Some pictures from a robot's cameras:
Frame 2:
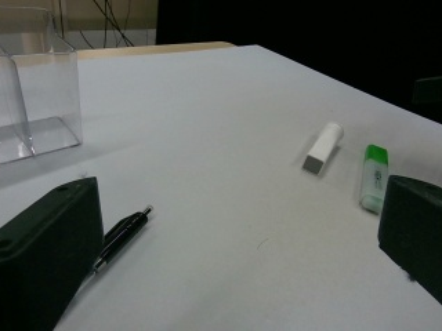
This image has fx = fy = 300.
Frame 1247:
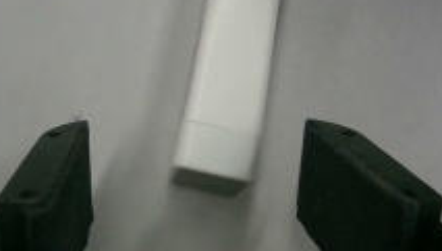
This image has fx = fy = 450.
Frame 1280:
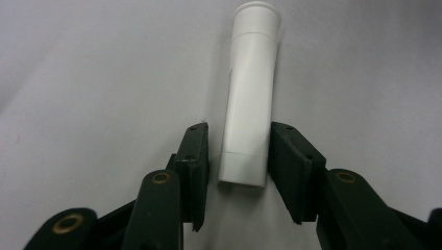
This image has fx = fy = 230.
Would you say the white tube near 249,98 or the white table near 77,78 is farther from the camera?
white table
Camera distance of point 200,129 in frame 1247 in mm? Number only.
109
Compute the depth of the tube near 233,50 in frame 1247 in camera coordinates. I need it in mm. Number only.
120
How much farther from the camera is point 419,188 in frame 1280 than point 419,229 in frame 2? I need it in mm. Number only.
37
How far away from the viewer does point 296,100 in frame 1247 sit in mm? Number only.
142
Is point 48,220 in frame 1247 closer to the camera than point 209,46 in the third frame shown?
Yes.
